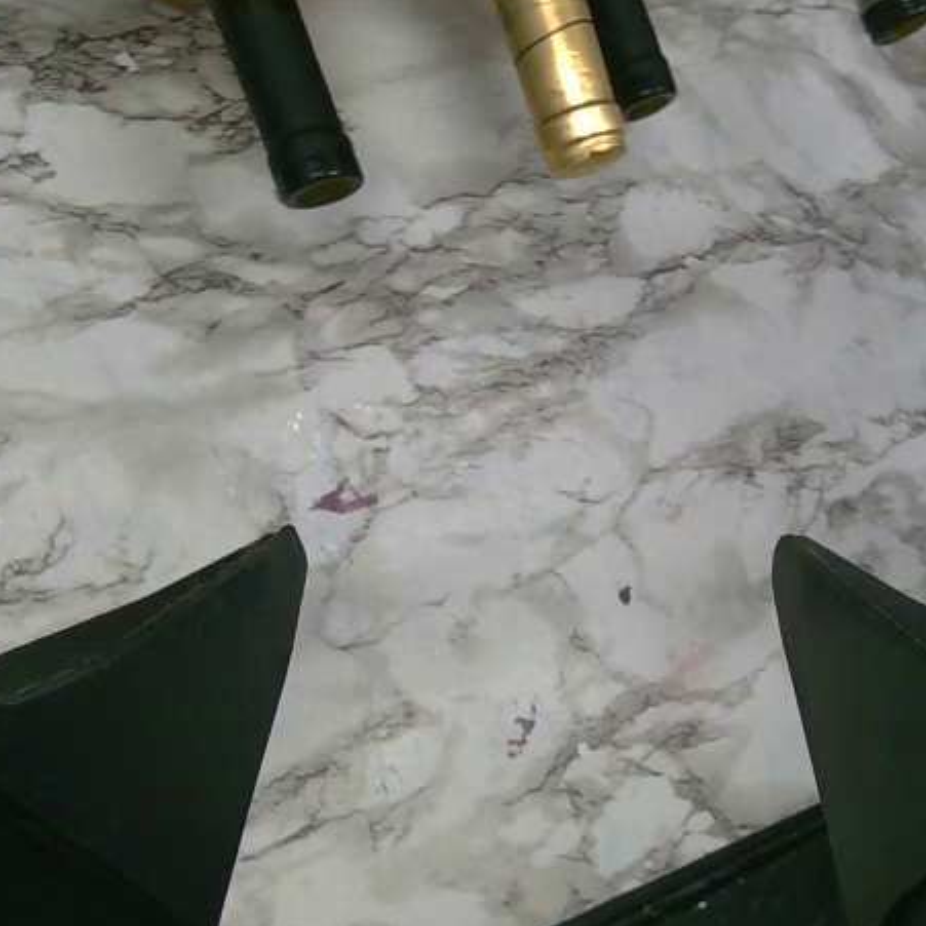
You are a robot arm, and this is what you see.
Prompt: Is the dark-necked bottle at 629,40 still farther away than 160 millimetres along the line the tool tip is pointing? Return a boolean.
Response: True

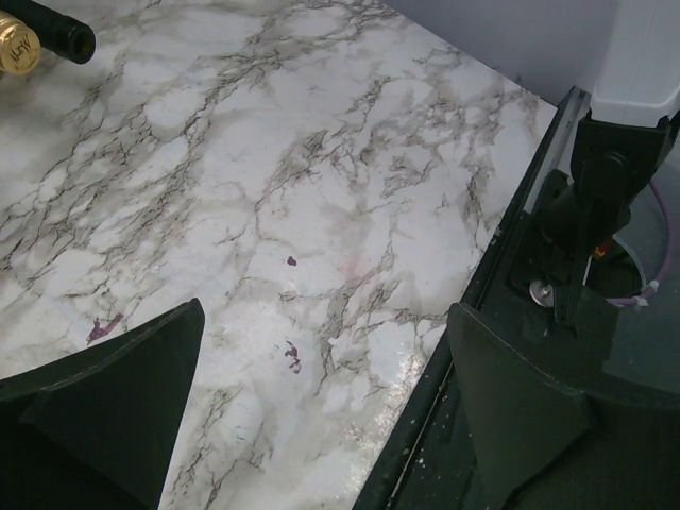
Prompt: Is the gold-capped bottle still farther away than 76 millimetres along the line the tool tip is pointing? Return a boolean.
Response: True

